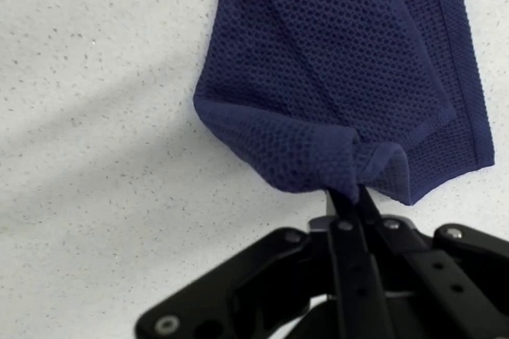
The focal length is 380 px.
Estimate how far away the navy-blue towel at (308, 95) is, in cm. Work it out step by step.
True size ≈ 23.9 cm
Opposite edges: (194, 95), (482, 95)
Apparent size = 482 − 194 = 288 px
Distance = focal length × true size / apparent size = 380 × 23.9 / 288 = 31.5 cm
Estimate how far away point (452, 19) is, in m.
0.286
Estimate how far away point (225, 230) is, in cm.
36.7
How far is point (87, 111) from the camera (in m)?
0.292
